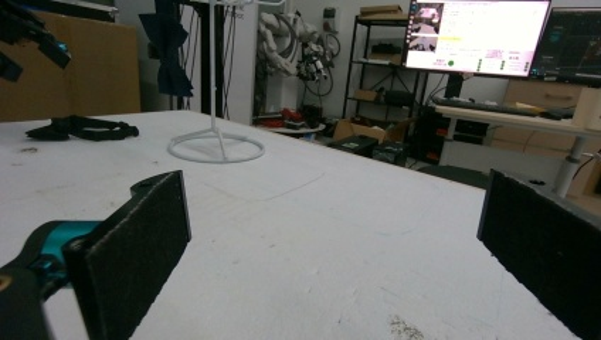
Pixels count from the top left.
point x=482, y=136 z distance from camera ... 2.28 metres.
distance between point x=492, y=82 and point x=329, y=68 ... 1.48 metres.
sensor-to-point x=492, y=82 distance ... 2.55 metres.
depth at point x=302, y=104 ... 3.61 metres.
point x=552, y=165 distance from viewpoint ... 1.52 metres.
